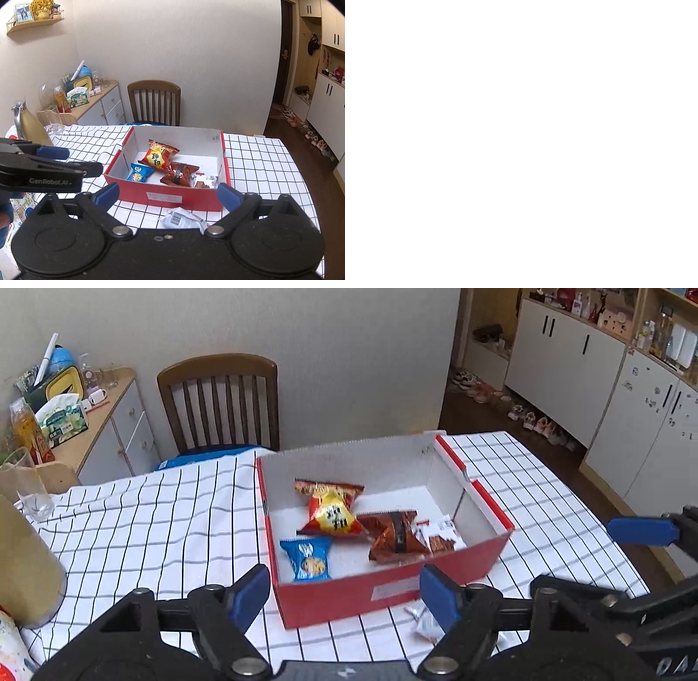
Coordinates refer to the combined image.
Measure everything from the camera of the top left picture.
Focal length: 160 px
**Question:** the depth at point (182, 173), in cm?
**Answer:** 40.0 cm

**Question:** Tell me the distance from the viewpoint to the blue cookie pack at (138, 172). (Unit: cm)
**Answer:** 43.8 cm

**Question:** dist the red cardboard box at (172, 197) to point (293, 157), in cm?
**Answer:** 187.4 cm

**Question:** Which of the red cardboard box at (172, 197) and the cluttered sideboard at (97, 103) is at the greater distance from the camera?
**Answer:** The cluttered sideboard

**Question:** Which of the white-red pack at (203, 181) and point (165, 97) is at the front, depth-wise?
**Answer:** The white-red pack at (203, 181)

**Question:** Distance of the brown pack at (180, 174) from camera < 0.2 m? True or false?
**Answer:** False

